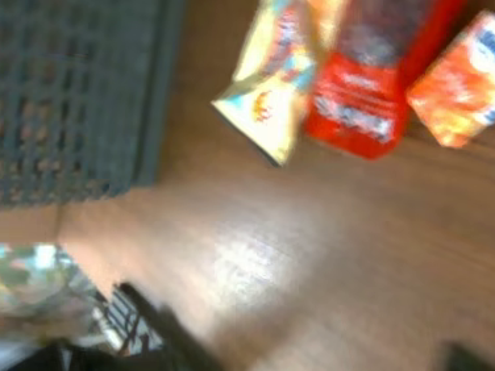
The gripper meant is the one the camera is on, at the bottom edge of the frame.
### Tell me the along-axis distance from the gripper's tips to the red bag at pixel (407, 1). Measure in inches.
10.6 in

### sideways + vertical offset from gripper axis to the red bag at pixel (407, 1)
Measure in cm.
right 11.0 cm, up 7.7 cm

